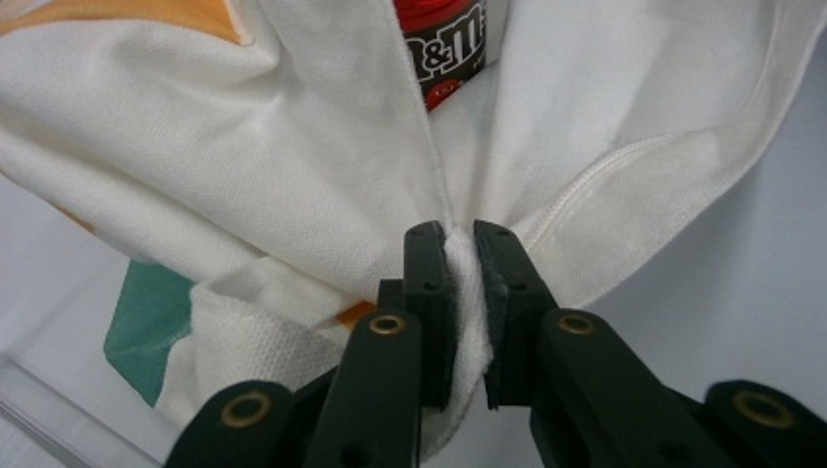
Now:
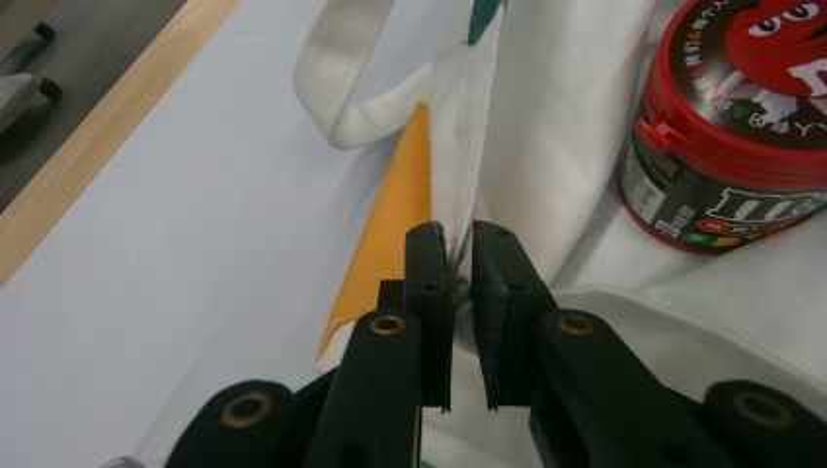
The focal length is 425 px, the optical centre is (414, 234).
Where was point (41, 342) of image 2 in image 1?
out of view
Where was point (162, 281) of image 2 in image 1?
out of view
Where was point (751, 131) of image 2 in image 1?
out of view
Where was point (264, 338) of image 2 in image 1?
[8, 261]
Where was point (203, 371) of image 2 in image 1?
out of view
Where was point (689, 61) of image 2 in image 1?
out of view
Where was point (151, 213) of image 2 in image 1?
out of view
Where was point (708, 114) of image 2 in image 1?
out of view
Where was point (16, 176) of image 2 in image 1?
out of view
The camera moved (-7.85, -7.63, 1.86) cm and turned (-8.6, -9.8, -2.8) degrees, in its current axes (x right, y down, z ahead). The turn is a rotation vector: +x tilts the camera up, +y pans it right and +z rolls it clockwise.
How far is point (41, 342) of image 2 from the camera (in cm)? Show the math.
In image 1: out of view, so can't triangulate
Depth by eye: about 24.0 cm
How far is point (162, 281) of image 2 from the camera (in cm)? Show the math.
In image 1: out of view, so can't triangulate
Depth by eye: about 23.1 cm
